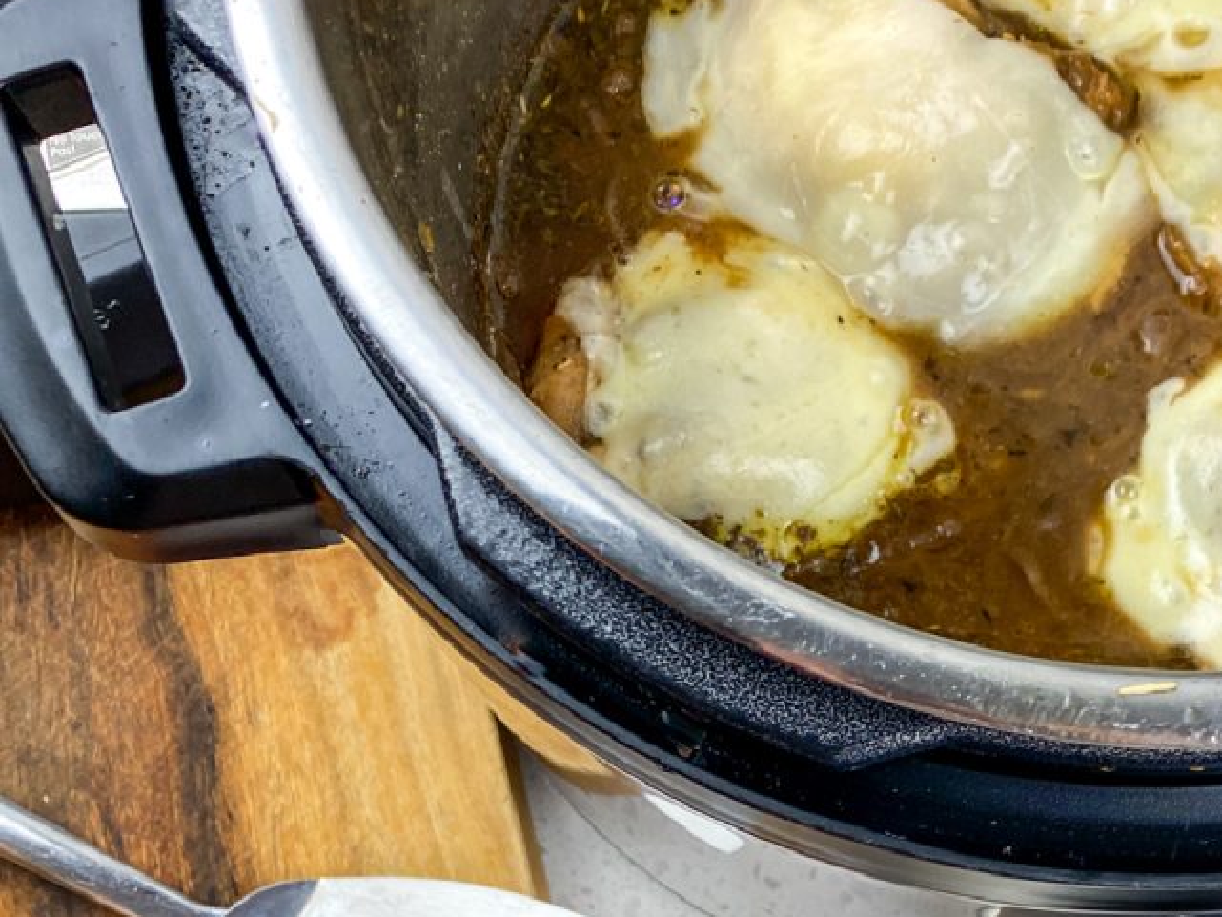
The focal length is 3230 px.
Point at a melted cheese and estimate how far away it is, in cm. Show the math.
Position in the image: (895, 143)
Edges: (656, 10), (1114, 271)
Apparent size = sqrt((1114 - 656)^2 + (271 - 10)^2) = 527 px
Actual size: about 9.4 cm
Depth = focal length * actual size / apparent size = 3230 * 9.4 / 527 = 57.6 cm
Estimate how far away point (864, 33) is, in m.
0.575
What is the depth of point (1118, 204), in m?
0.581
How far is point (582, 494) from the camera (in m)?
0.443
